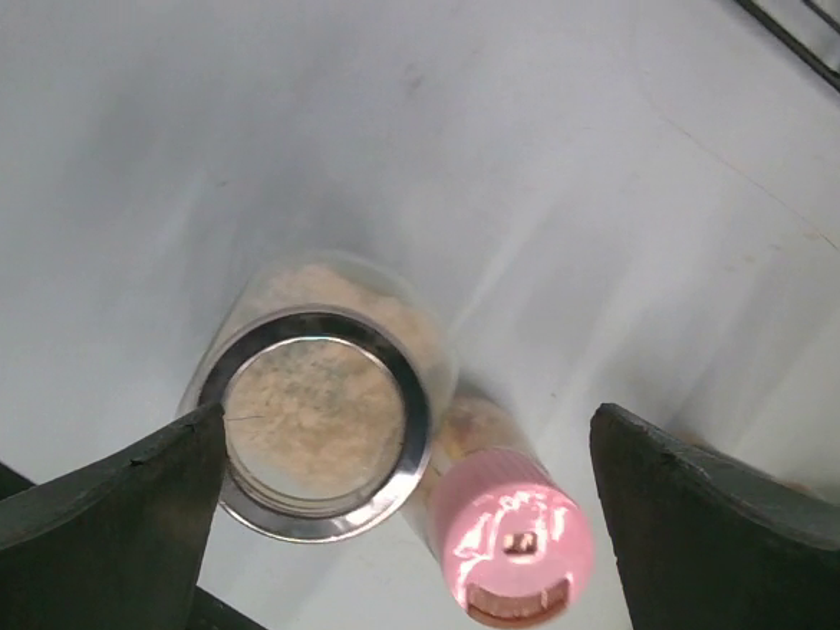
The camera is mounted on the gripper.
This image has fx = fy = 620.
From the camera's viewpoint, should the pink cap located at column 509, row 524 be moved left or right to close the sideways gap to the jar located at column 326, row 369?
left
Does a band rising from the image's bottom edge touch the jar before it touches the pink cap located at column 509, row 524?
no
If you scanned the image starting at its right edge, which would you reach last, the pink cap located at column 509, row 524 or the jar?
the jar
